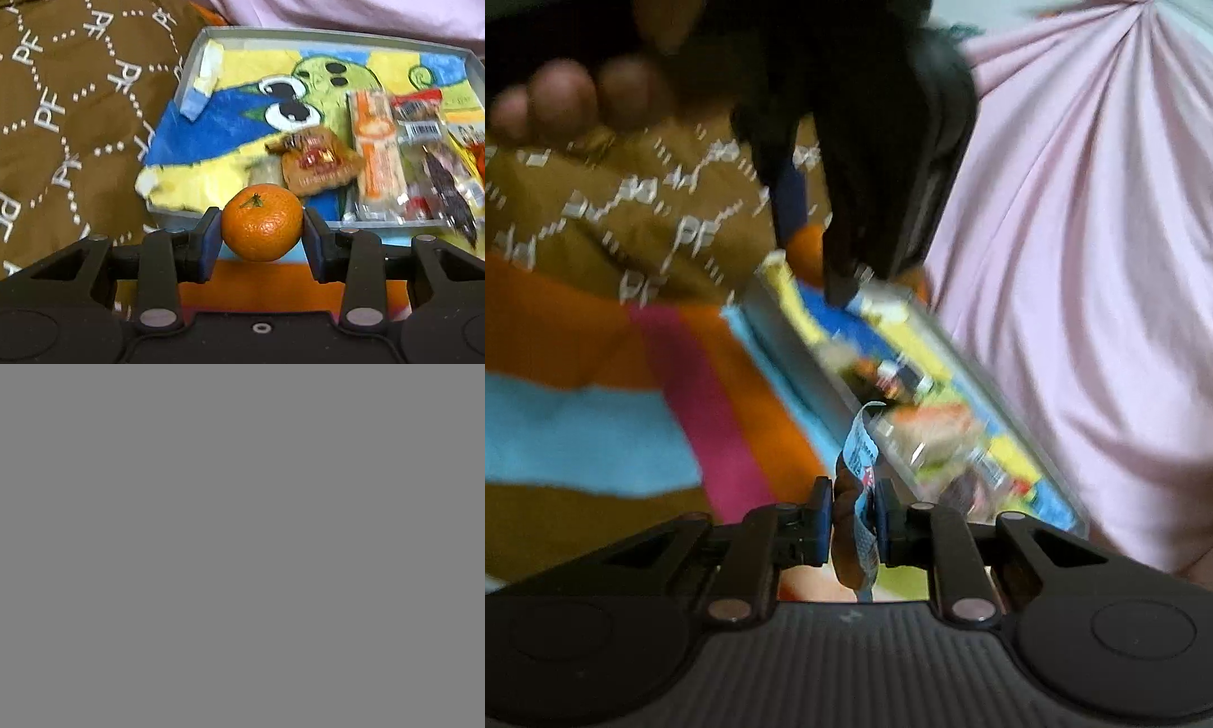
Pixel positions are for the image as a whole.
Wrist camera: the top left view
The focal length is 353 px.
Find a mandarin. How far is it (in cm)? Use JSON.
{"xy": [261, 221], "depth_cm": 13.7}
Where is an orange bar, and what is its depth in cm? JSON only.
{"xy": [376, 155], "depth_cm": 25.7}
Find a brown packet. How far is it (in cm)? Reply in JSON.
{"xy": [317, 167], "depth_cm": 27.0}
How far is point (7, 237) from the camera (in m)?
0.213
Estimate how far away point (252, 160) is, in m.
0.308
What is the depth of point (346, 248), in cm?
10.6
